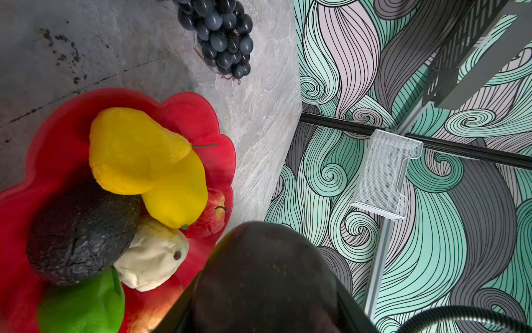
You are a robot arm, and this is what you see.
**Question:** If the red apple at (207, 226) were reflected across the gripper in the camera view, which side of the gripper would it end up on, right or left?
(A) left
(B) right
**Answer:** (B) right

**Question:** Which direction, left or right, would the red apple at (207, 226) travel in this view if relocated farther from the gripper on the same side?
(A) left
(B) right
**Answer:** (A) left

